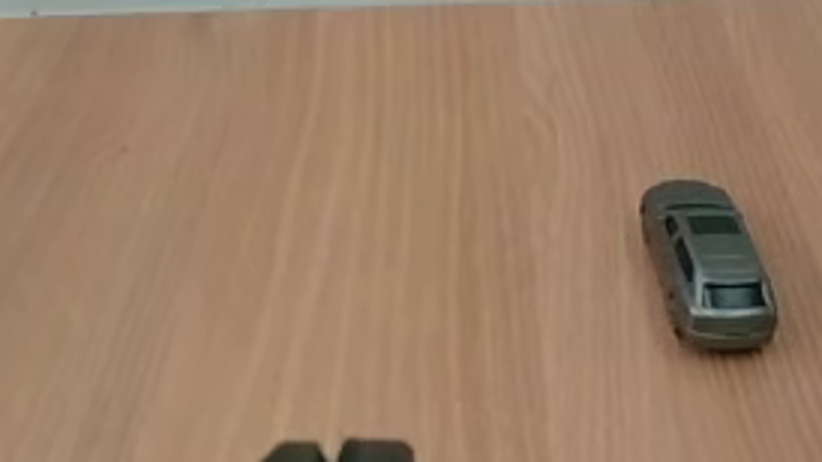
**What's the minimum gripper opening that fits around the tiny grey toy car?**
2.7 centimetres

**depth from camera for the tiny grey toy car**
30.5 centimetres

